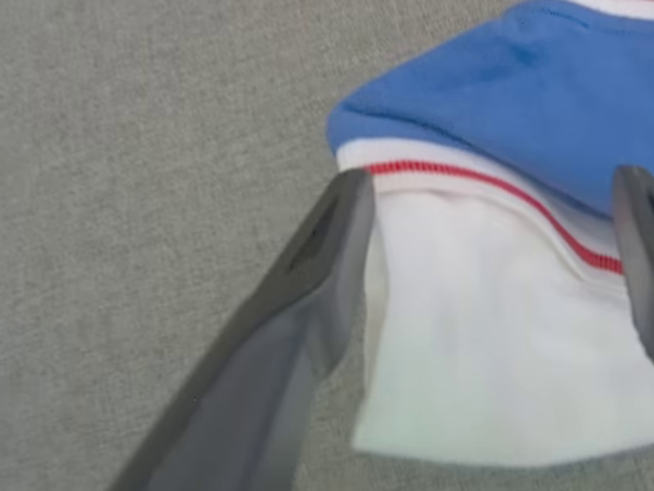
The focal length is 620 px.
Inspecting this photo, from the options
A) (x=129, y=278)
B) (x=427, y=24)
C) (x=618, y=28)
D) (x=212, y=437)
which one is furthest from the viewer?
(x=129, y=278)

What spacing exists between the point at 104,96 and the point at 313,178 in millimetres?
75

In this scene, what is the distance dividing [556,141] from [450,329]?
0.052 meters

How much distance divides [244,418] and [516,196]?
0.091m

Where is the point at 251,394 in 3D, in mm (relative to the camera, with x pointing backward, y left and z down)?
(-76, 8, 16)

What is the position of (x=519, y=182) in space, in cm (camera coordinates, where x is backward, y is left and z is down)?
(-14.1, -4.5, -1.5)

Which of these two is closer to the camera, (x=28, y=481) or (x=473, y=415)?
(x=473, y=415)

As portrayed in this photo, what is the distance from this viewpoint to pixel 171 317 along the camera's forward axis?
185 mm

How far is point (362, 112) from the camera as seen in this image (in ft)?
0.510

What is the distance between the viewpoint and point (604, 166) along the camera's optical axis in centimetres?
13.2

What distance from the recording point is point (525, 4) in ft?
0.480

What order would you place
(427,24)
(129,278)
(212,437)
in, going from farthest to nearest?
(129,278) > (427,24) > (212,437)

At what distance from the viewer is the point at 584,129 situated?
0.441 feet

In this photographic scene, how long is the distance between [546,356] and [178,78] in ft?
0.437

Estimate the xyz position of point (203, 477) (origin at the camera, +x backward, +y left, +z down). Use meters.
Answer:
(-0.069, 0.012, 0.023)

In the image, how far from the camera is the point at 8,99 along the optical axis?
0.707 ft

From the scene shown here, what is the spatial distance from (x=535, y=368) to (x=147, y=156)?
126 millimetres

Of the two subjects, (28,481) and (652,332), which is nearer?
(652,332)

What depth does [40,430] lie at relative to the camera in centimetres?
19.7

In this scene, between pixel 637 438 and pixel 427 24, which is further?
pixel 427 24

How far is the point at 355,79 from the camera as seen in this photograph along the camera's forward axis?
172 millimetres

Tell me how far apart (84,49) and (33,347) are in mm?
91

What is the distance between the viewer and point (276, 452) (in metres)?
0.077
